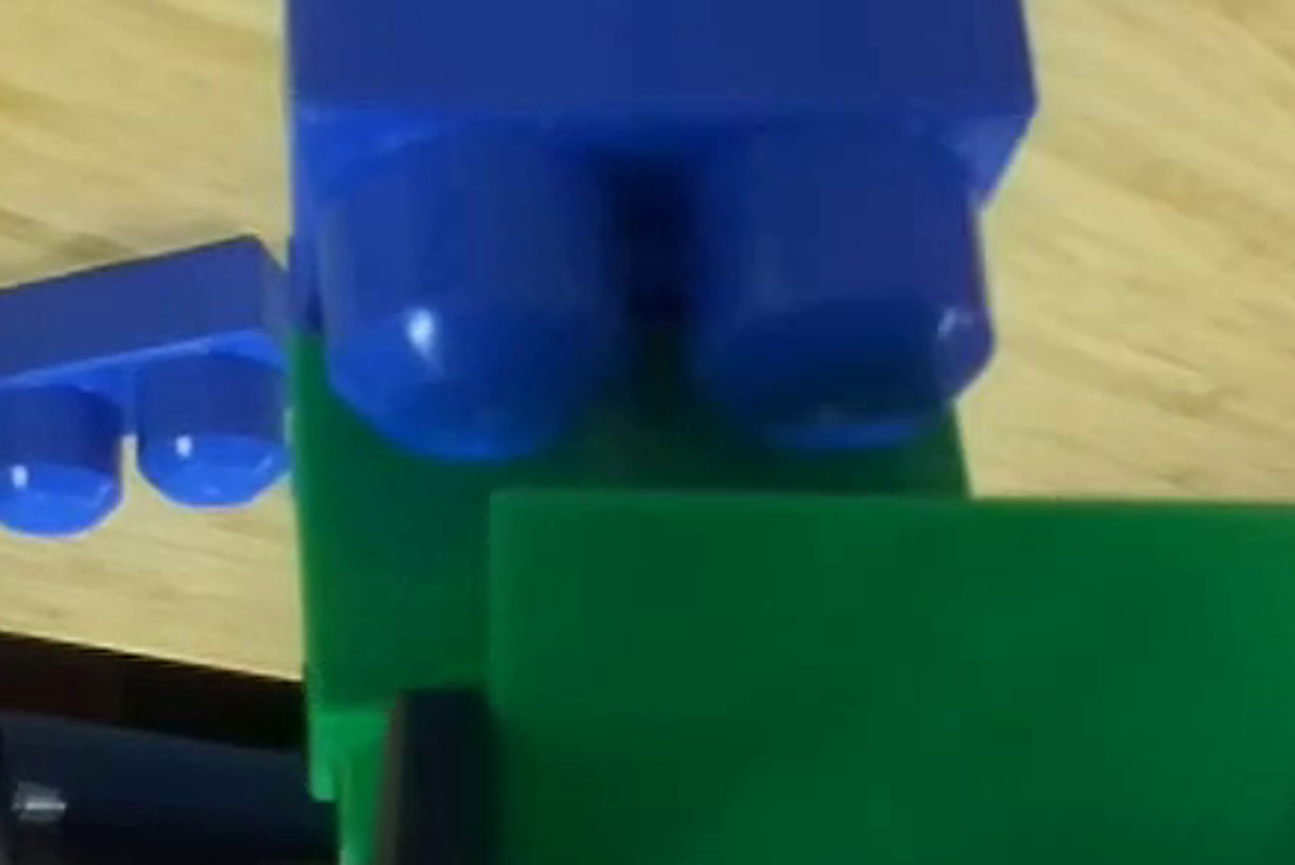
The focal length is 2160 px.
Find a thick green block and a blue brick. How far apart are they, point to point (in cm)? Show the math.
Thick green block: at (924, 739), depth ≈ 15.3 cm
Blue brick: at (662, 66), depth ≈ 18.3 cm
Difference in the image plane ≈ 5.7 cm
Depth difference = 18.3 − 15.3 = 3.0 cm
Straight-line distance = √(difference in the image plane² + depth difference²) = √(5.7² + 3.0²) = 6.4 cm
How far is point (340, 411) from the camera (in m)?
0.197
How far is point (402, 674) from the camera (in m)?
0.189
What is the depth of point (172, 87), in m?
0.331
